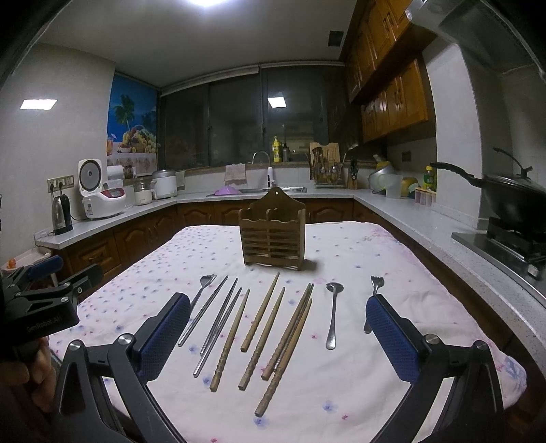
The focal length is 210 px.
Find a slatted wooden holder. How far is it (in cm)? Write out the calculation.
Location: (272, 226)
Edges: (270, 265), (273, 188)
Size in the image = sqrt((273 - 270)^2 + (265 - 188)^2) = 77 px
True size: about 18.8 cm
Depth = focal length * true size / size in the image = 210 * 18.8 / 77 = 51.3 cm
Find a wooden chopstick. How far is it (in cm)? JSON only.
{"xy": [272, 388], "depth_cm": 19.1}
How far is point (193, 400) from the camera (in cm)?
16.6
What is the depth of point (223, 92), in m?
1.973
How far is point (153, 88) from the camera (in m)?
1.811
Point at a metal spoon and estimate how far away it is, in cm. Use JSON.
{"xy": [332, 286], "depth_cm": 39.1}
